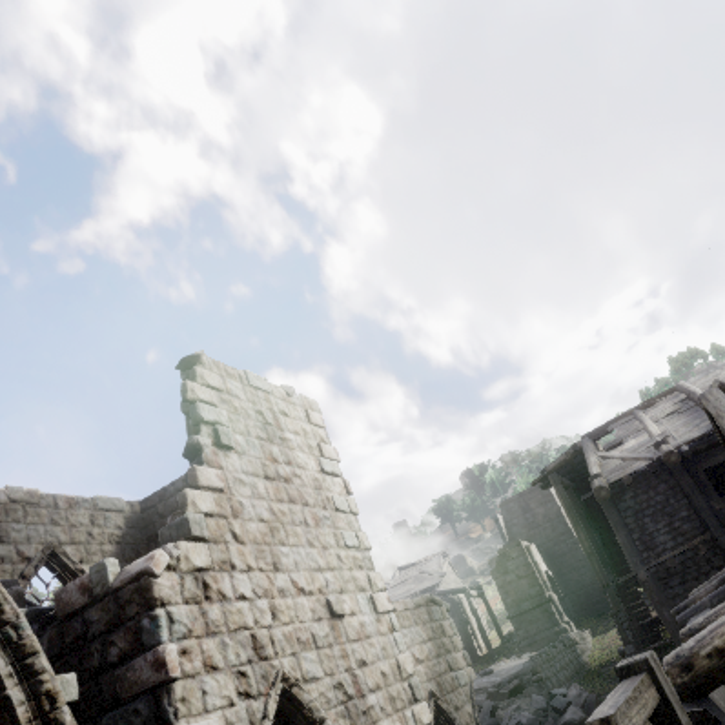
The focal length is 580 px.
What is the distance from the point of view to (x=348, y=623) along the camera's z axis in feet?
33.5

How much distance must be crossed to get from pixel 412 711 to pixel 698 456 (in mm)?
14126

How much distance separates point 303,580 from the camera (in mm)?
9765

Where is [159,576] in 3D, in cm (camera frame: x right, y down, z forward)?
(-249, 266, 727)

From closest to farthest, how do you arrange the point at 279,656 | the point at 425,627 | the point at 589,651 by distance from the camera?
1. the point at 279,656
2. the point at 425,627
3. the point at 589,651

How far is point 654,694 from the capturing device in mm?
4168

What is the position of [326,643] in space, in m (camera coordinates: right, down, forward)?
(-0.56, 4.56, 9.38)

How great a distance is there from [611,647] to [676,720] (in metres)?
31.1

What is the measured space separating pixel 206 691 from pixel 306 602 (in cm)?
273

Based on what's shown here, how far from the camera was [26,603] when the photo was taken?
8523 mm

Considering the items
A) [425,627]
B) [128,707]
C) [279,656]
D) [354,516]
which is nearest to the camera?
[128,707]

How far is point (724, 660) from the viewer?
5.29 metres

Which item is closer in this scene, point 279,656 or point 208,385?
point 279,656

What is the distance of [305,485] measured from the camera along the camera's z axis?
11.5 meters

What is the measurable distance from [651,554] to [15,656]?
18980 millimetres

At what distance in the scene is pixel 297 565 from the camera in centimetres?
986

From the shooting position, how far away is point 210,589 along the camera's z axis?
25.9ft

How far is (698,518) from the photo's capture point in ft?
61.0

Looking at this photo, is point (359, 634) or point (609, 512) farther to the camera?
point (609, 512)

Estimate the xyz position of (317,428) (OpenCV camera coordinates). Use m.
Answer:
(-1.00, 1.57, 13.36)

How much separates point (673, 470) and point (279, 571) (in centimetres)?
1549

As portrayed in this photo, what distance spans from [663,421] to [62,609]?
21.3m

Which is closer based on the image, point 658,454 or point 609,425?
point 658,454
